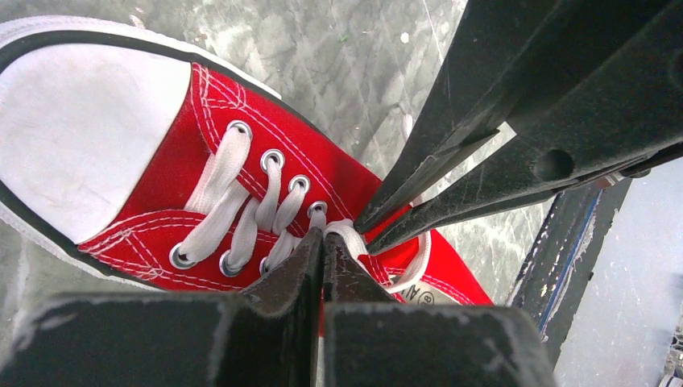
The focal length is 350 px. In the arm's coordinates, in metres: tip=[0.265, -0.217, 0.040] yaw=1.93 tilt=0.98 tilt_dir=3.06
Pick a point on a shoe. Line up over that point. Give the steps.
Shoe: at (171, 177)
Going straight down, the gripper lands at: (289, 226)
Offset right in the picture ≈ -0.061 m
Offset up in the picture ≈ 0.024 m
Picture right, in the arm's axes = (cos(yaw), sin(yaw)) = (cos(1.93), sin(1.93)) = (-0.352, 0.936)
Picture up, in the arm's axes = (-sin(yaw), cos(yaw)) = (-0.936, -0.352)
Move = offset right · picture right + offset up · picture up = -0.061 · (-0.352, 0.936) + 0.024 · (-0.936, -0.352) = (-0.001, -0.066) m
Goal = tip + move = (0.265, -0.217) + (-0.001, -0.066) = (0.264, -0.283) m
Distance to move = √((-0.001)² + (-0.066)²) = 0.066 m
Lined up already (within 0.02 m)? 0.066 ≥ 0.02, so no
